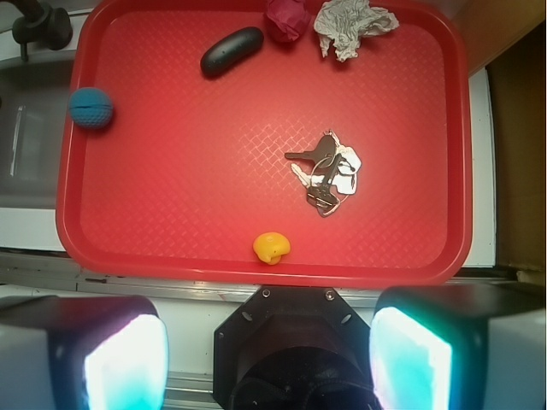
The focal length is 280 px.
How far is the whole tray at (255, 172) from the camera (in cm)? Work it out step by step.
Physical size ≈ 41.5 cm
Edge pixels: (63, 144), (470, 144)
Size in pixels = 470 − 63 = 407 px
Distance from the camera = focal length × physical size ÷ size in pixels = 280 × 41.5 ÷ 407 = 28.6 cm
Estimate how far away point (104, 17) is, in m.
0.287
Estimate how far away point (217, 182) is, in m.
0.287
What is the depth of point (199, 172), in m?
0.288
